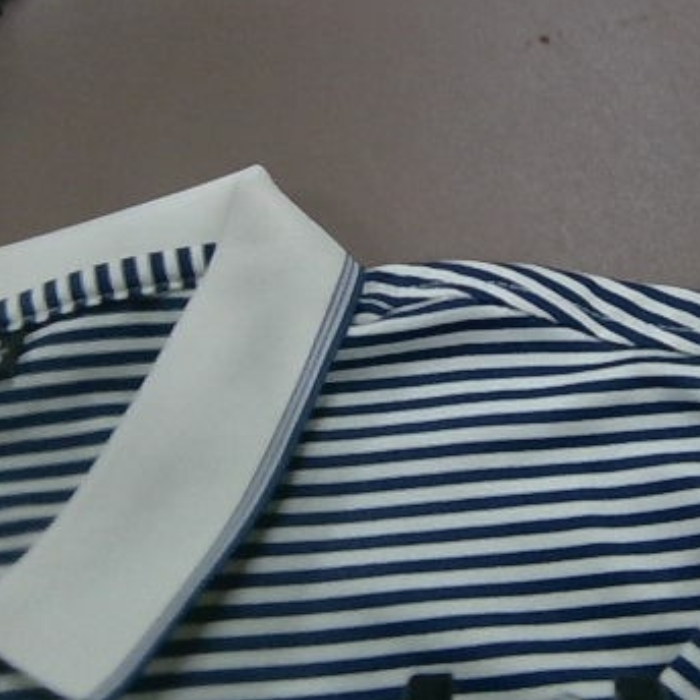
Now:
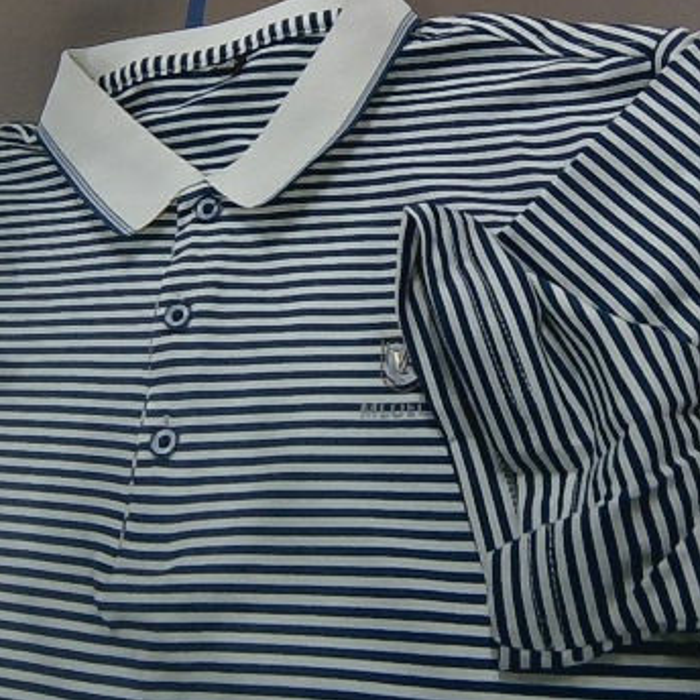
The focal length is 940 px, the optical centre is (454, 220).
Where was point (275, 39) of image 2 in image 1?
[84, 304]
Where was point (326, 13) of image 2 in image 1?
[182, 253]
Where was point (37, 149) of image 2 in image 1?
out of view
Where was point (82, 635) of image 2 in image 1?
out of view
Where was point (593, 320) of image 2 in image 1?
out of view
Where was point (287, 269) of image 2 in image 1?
out of view
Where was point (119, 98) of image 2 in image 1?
out of view
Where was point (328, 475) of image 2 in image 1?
out of view
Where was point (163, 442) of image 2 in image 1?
out of view
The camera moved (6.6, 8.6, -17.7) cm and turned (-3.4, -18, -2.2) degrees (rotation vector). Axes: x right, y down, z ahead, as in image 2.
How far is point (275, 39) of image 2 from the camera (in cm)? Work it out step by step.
Same point in image 1: (84, 304)
Lens distortion: small
Without the rotation = (84, 304) rotated by (3.4, 18, 2.2) degrees = (396, 236)
Shift in y = 236 − 39 = 197 px
Pixels from centre = 236 − 220 = 16 px
Depth = (focal length × move down − pixels from centre × move ahead) / shift = (940 × 8.6 − 16 × (-17.7)) / 197 = (8084 − (-283.2)) / 197 = 8367.2 / 197 = 42.5 cm
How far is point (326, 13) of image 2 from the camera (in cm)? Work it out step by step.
Same point in image 1: (182, 253)
Lens distortion: small
Without the rotation = (182, 253) rotated by (3.4, 18, 2.2) degrees = (485, 192)
Shift in y = 192 − 13 = 179 px
Pixels from centre = 192 − 220 = -28 px
Depth = (focal length × move down − pixels from centre × move ahead) / shift = (940 × 8.6 − (-28) × (-17.7)) / 179 = (8084 − 495.6) / 179 = 7588.4 / 179 = 42.4 cm
